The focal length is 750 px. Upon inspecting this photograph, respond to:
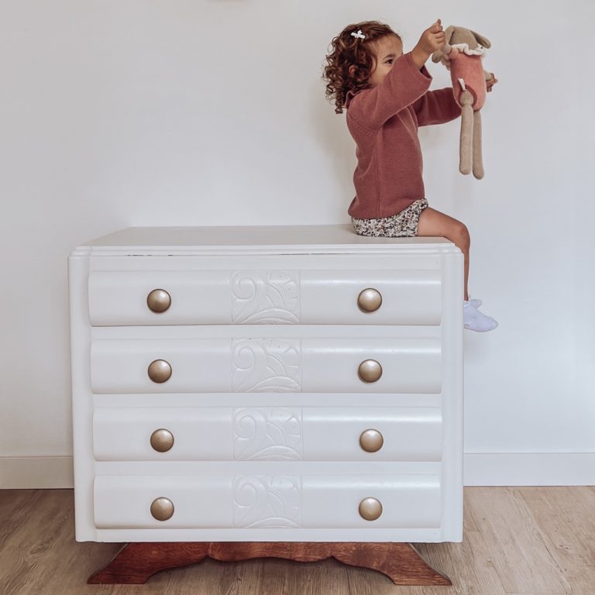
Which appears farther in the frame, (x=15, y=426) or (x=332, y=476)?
(x=15, y=426)

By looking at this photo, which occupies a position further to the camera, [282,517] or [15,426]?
[15,426]

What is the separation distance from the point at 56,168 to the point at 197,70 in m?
0.46

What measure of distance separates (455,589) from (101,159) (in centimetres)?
137

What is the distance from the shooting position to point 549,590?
1573mm

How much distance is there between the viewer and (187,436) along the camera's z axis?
1.57 meters

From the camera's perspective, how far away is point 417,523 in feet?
5.16

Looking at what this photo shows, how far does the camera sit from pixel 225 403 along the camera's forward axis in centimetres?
158

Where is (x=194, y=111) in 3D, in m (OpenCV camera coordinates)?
(-0.27, -0.49, 1.99)

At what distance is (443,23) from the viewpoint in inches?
76.2

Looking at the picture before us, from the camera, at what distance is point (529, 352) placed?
2064 millimetres

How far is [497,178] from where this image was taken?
6.56 ft

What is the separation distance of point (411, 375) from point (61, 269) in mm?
1042

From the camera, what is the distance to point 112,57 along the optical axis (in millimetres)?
1968

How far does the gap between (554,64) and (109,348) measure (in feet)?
4.36

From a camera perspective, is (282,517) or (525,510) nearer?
(282,517)

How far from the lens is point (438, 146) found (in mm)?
1992

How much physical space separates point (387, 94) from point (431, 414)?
2.24 feet

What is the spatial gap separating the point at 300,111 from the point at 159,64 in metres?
0.39

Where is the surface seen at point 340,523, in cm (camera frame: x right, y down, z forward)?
(9, 47, 157)

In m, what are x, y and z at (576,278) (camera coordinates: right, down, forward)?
(0.76, -0.05, 2.03)
